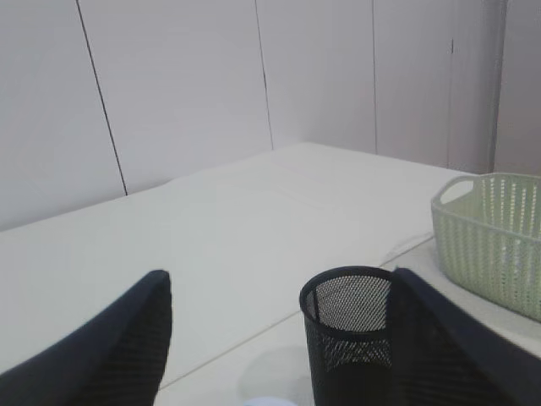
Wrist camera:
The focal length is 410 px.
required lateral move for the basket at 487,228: Right
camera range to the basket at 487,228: 393 mm
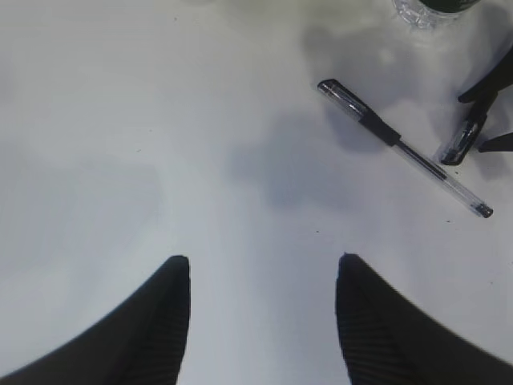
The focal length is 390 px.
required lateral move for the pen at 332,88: Right
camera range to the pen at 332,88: 280 mm
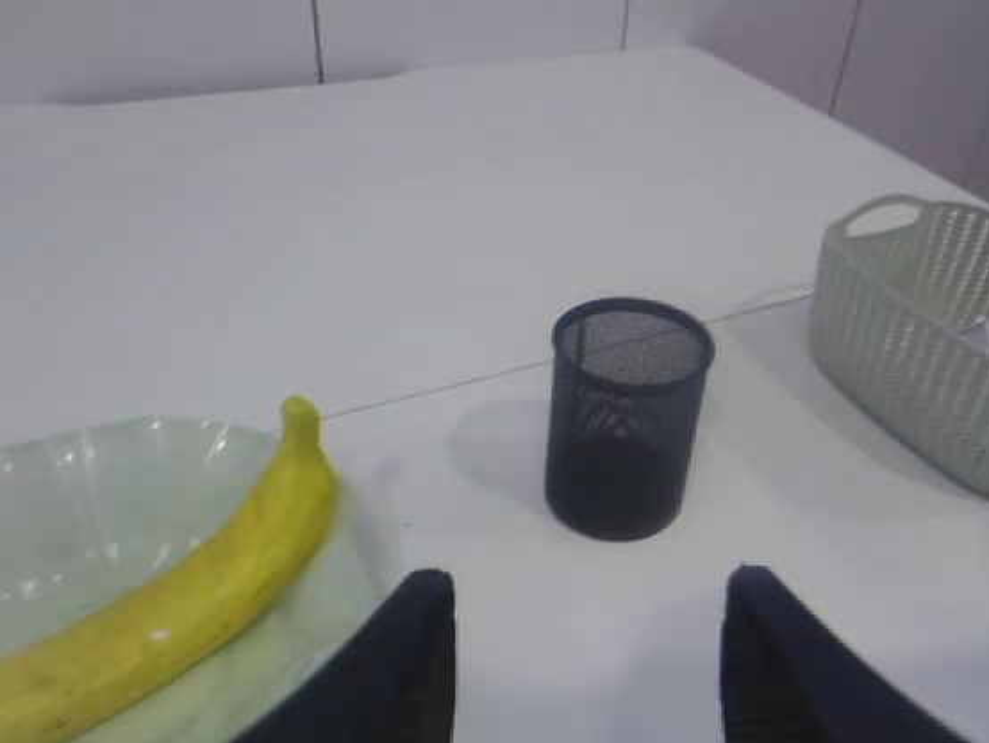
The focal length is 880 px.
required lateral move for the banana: Left
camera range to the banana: 346 mm
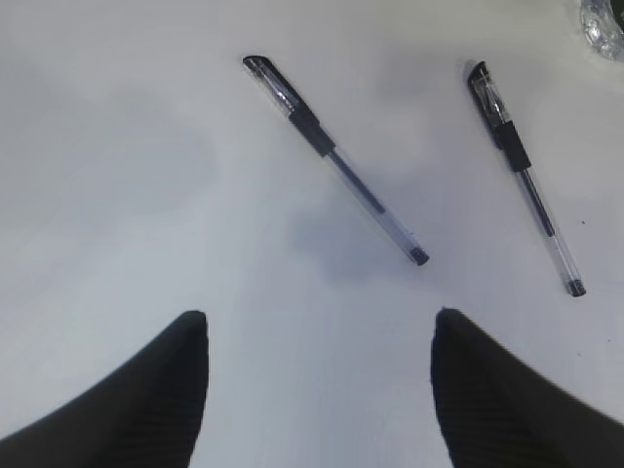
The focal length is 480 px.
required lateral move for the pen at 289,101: Left
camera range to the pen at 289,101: 264 mm
